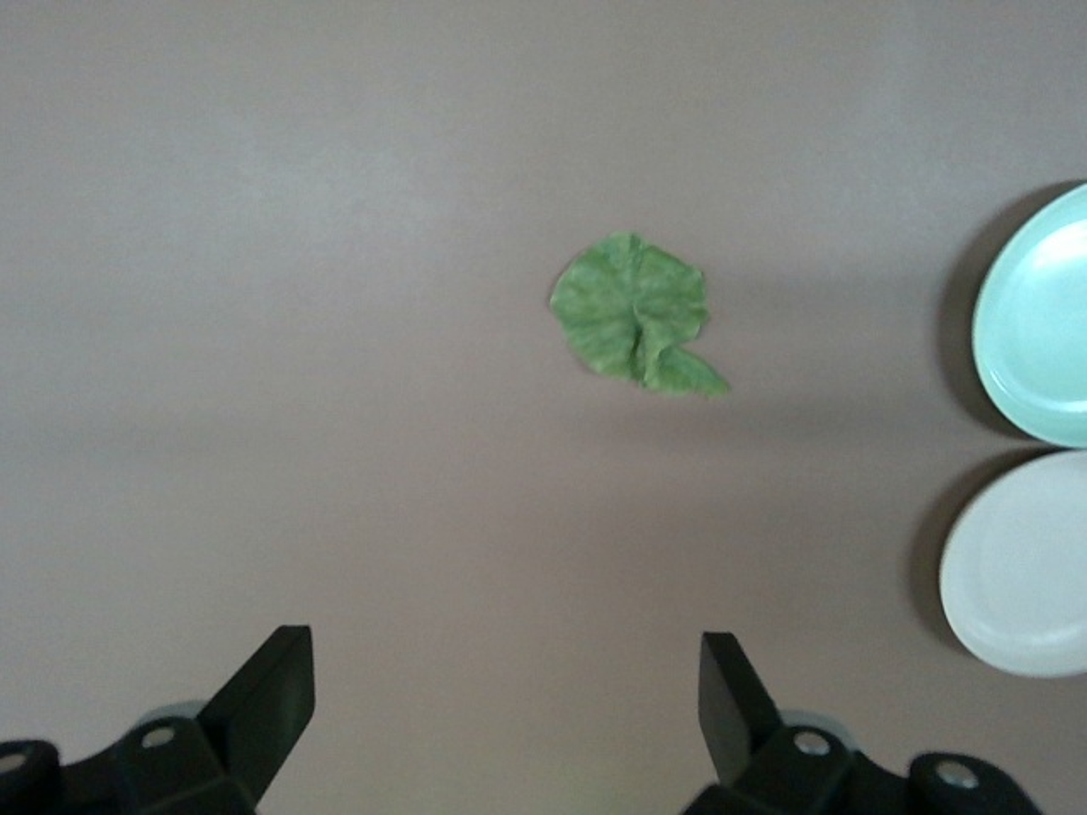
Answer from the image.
Question: Looking at the leaf, how wide is it?
Answer: approximately 10.6 centimeters

